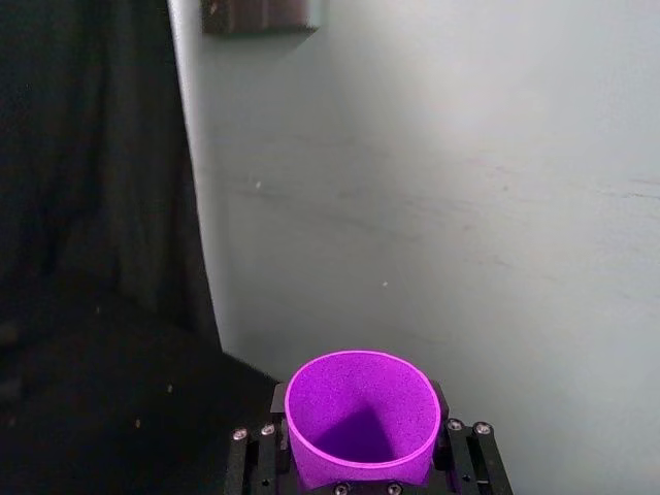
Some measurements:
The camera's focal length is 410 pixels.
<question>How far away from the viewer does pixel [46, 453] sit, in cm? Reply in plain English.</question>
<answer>Estimated at 42.5 cm.</answer>
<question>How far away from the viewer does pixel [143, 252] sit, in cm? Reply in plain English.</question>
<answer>Estimated at 94.5 cm.</answer>
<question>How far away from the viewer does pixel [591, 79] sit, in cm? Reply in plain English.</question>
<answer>Estimated at 50.6 cm.</answer>
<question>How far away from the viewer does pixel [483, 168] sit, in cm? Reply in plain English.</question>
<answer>Estimated at 60.6 cm.</answer>
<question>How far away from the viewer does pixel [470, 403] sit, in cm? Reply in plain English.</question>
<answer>Estimated at 72.7 cm.</answer>
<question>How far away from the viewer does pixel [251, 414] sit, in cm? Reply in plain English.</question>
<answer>Estimated at 48.4 cm.</answer>
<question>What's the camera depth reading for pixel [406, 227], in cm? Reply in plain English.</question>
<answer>Its depth is about 70.3 cm.</answer>
